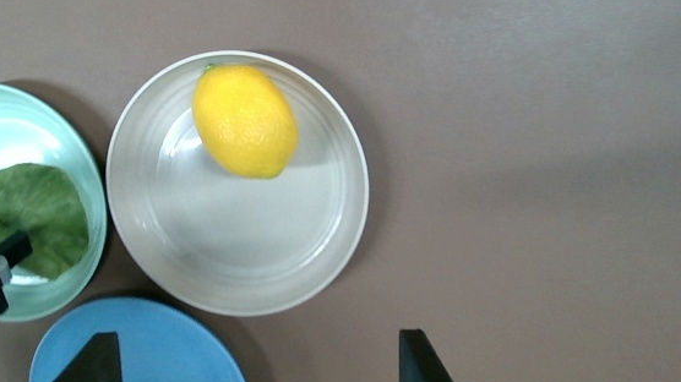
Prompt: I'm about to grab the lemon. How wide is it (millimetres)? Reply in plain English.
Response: I'd estimate 69 millimeters.

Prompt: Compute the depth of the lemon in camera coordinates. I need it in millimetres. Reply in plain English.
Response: 302 millimeters or so.

